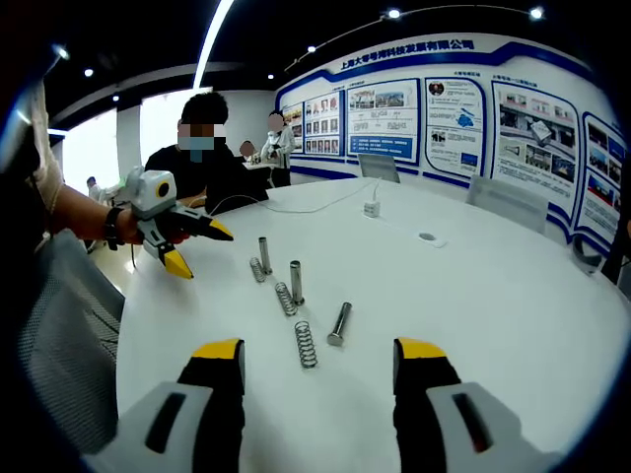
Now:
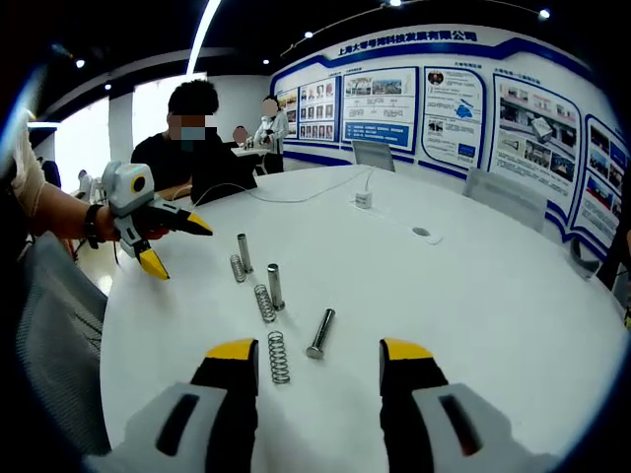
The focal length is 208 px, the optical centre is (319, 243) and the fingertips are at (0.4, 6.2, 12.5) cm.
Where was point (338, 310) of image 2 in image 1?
[354, 304]
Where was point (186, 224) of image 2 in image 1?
[208, 229]
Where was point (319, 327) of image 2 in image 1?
[338, 318]
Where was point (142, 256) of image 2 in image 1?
[167, 256]
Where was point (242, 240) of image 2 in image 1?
[263, 243]
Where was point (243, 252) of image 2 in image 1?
[263, 254]
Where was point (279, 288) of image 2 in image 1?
[300, 284]
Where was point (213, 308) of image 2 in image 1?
[233, 307]
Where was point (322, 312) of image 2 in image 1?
[340, 306]
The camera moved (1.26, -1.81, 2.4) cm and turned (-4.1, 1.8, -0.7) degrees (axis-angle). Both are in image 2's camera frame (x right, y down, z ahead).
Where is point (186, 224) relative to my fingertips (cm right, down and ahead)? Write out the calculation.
In image 1: (208, 229)
Lens distortion: too large to triangulate
Depth by eye ≈ 26.7 cm
Right of the camera ≈ -20.0 cm
Down from the camera ≈ -2.9 cm
Offset = (right, down, depth) − fingertips = (-20.0, -2.9, 26.7) − (0.4, 6.2, 12.5) = (-20.4, -9.1, 14.2) cm
Between the fingers? no
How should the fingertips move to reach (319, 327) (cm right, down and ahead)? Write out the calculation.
In image 1: (338, 318)
Lens distortion: small
Without the rotation = (338, 318) rotated by (4.1, -1.8, 0.7) degrees = (330, 302)
Parallax in y = 302 − 327 = -25 px
Pixels from centre = 302 − 243 = 59 px
Depth = (focal length × move down − pixels from centre × move ahead) / parallax = (208 × (-1.81) − 59 × 2.4) / (-25) = (-376.48 − 141.6) / (-25) = -518.08 / (-25) = 20.7 cm
Right of the camera ≈ 0.1 cm
Down from the camera ≈ 8.9 cm
Offset = (right, down, depth) − fingertips = (0.1, 8.9, 20.7) − (0.4, 6.2, 12.5) = (-0.3, 2.7, 8.2) cm
Between the fingers? no
